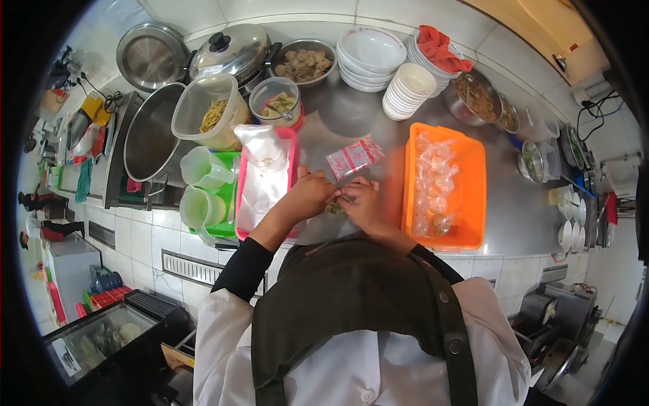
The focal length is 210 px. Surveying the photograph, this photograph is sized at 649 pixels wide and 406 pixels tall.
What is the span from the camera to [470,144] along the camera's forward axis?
0.463m

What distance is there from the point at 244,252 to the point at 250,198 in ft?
0.688

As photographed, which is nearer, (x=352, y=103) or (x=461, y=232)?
(x=461, y=232)

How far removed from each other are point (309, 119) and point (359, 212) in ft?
1.046

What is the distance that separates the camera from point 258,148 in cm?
43.4

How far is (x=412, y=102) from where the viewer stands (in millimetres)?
425

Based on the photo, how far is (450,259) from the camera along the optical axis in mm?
1380

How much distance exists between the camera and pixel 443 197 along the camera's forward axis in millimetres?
466

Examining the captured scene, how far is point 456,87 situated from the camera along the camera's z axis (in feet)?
1.575

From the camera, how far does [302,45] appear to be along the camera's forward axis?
0.495 metres

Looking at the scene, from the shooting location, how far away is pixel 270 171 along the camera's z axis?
49.8 cm

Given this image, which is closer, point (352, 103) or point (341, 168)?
point (341, 168)

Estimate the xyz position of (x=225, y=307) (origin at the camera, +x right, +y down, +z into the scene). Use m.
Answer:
(-0.173, 0.147, 0.267)

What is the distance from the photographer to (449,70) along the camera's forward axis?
1.191 feet

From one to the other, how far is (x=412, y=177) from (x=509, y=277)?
2169 mm

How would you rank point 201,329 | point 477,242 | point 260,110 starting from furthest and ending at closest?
point 260,110, point 477,242, point 201,329

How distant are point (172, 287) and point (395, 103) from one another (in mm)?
2169

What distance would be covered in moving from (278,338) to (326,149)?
18.19 inches

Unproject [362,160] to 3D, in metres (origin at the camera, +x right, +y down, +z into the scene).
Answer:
(0.072, -0.138, 0.535)

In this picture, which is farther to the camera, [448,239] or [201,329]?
[448,239]

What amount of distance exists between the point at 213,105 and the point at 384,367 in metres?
0.657

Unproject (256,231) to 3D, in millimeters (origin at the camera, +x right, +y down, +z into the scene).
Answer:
(-141, 33, 352)

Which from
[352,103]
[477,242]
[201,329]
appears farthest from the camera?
[352,103]
